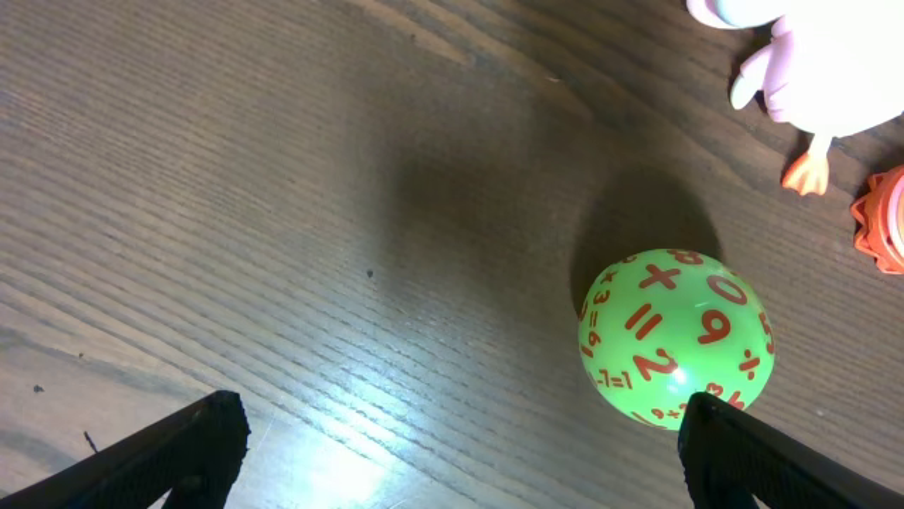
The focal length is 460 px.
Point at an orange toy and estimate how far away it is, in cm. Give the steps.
Location: (883, 219)
Edges: (877, 174), (877, 265)
Size in the image = 265 - 174 = 91 px
Real size ≈ 4.1 cm
Distance = focal length * real size / size in the image = 460 * 4.1 / 91 = 20.7 cm
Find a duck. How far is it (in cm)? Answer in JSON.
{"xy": [805, 71], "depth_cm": 17.7}
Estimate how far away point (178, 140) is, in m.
0.206
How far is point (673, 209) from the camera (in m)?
0.208
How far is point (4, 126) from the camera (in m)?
0.205
